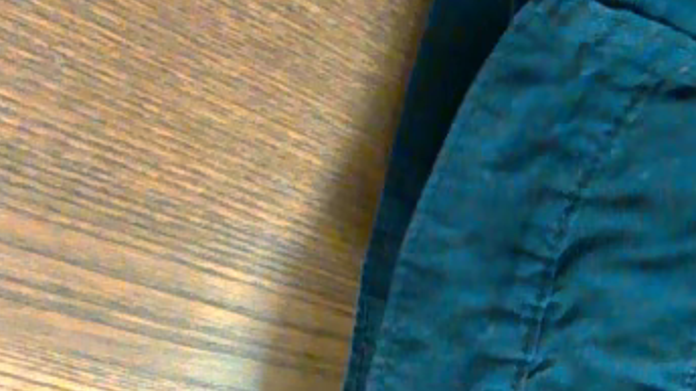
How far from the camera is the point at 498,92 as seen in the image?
0.560ft

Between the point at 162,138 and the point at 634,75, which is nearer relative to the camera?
the point at 162,138

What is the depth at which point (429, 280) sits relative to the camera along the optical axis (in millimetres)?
175

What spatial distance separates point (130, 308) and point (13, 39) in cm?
6.4

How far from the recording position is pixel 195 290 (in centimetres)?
16.1

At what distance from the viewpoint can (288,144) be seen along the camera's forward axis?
160 mm

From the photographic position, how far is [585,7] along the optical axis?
0.168 metres

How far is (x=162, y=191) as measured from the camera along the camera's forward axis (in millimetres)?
155

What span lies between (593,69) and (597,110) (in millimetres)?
12

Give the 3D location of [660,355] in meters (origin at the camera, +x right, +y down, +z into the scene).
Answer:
(0.099, 0.050, 0.199)

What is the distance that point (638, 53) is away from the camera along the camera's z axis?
0.178m

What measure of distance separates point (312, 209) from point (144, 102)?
46 millimetres

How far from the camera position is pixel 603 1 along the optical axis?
169mm

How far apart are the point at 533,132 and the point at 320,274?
0.226ft

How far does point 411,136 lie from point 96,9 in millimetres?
77

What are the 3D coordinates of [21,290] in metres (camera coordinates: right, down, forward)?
(-0.073, 0.022, 0.150)

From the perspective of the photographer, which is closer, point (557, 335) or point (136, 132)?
point (136, 132)

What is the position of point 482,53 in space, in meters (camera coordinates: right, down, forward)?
(0.035, -0.036, 0.168)

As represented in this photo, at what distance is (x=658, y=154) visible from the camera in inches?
7.48
